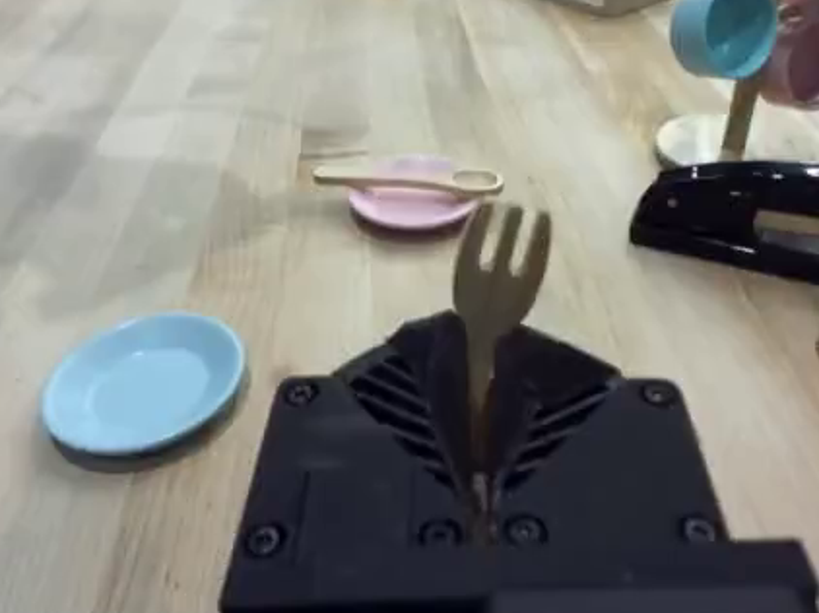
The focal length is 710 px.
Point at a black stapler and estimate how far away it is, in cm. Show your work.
Pixel: (800, 222)
Edge pixels: (769, 272), (792, 164)
Size in the image = √((792 − 769)² + (272 − 164)²) = 110 px
Real size ≈ 5.7 cm
Depth = focal length × real size / size in the image = 710 × 5.7 / 110 = 36.8 cm
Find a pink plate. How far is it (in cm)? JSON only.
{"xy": [402, 208], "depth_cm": 40.8}
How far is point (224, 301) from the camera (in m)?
0.351
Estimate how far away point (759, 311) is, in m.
0.349
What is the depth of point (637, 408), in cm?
14.0
